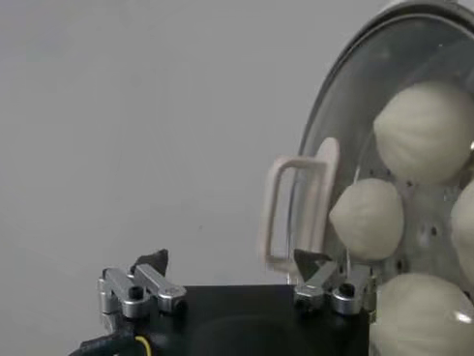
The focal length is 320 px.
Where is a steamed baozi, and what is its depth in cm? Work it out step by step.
Location: (426, 121)
Edges: (411, 180), (436, 83)
Span in pixels = sqrt((436 - 411)**2 + (180 - 83)**2) = 100 px
True span ~ 7.5 cm
Distance = focal length * true span / span in pixels = 320 * 7.5 / 100 = 24.0 cm
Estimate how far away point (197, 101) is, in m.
0.535
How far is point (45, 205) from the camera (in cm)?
54.7
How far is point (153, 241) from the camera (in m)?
0.544
